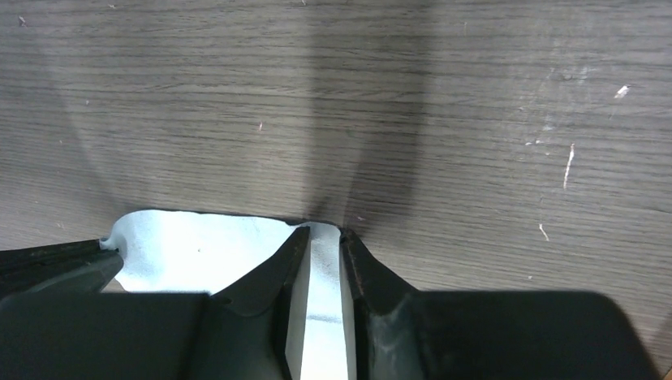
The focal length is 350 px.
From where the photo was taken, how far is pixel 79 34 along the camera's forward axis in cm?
13.1

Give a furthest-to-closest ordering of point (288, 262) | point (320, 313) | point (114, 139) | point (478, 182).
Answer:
point (320, 313) → point (114, 139) → point (478, 182) → point (288, 262)

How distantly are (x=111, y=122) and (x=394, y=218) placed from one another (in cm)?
12.7

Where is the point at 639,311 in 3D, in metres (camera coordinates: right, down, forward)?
(0.115, 0.046, 0.133)

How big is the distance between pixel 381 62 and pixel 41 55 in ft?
0.45

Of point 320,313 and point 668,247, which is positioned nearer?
point 668,247

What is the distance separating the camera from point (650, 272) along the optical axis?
0.12 metres

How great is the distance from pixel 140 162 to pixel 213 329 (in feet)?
0.46

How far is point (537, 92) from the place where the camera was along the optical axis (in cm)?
10.4

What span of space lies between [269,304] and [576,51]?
0.338 feet

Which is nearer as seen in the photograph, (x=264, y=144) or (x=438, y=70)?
(x=438, y=70)

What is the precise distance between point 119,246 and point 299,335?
118mm

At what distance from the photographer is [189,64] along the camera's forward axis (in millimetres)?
126

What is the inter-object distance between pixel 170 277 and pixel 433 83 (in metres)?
0.17

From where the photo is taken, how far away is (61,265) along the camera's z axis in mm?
140

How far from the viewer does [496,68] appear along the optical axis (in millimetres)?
103

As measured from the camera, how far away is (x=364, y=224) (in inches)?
5.68

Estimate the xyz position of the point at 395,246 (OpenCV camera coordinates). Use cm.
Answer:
(2.5, 2.3, 14.6)

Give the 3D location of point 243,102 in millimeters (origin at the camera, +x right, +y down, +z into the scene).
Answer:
(-34, -32, 129)

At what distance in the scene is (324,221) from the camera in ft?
0.49

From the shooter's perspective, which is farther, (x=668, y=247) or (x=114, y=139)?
(x=114, y=139)

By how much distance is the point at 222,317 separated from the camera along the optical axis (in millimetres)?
42

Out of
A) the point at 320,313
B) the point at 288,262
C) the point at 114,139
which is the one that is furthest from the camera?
the point at 320,313
